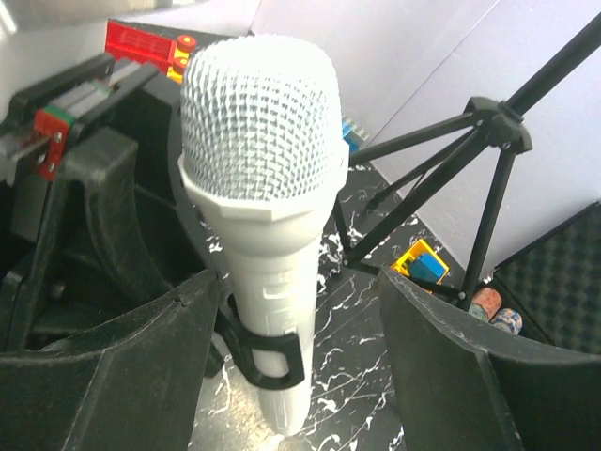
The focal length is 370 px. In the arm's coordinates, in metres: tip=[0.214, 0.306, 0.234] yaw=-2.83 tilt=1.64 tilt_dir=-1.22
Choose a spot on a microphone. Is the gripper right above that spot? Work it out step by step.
Microphone: at (264, 160)
Where the gripper would land: (164, 426)
Gap right in the image ≈ -0.040 m (measured parallel to the ground, though from here the point appears right of the landing spot)
Gap up in the image ≈ -0.017 m (measured parallel to the ground, though from here the point appears above the landing spot)
Image right, in the arm's axes = (cos(yaw), sin(yaw)) = (cos(-2.83), sin(-2.83)) = (-0.952, -0.307)
Image up, in the arm's axes = (-sin(yaw), cos(yaw)) = (0.307, -0.952)
Move = gap right × image right + gap up × image up = -0.040 × (-0.952, -0.307) + (-0.017) × (0.307, -0.952) = (0.033, 0.028) m
New position = tip + move = (0.214, 0.306) + (0.033, 0.028) = (0.247, 0.334) m
Distance to move = √(0.033² + 0.028²) = 0.043 m
Lined up (within 0.02 m)? 0.043 ≥ 0.02, so no
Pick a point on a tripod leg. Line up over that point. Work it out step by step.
Tripod leg: at (505, 159)
Where the gripper would land: (164, 426)
Gap right in the image ≈ 0.194 m
Gap up in the image ≈ 0.185 m
Image right, in the arm's axes = (cos(yaw), sin(yaw)) = (cos(-2.83), sin(-2.83)) = (-0.952, -0.307)
Image up, in the arm's axes = (-sin(yaw), cos(yaw)) = (0.307, -0.952)
Move = gap right × image right + gap up × image up = 0.194 × (-0.952, -0.307) + 0.185 × (0.307, -0.952) = (-0.128, -0.236) m
New position = tip + move = (0.214, 0.306) + (-0.128, -0.236) = (0.086, 0.070) m
Distance to move = √((-0.128)² + (-0.236)²) = 0.268 m
Lined up already (within 0.02 m)? 0.268 ≥ 0.02, so no
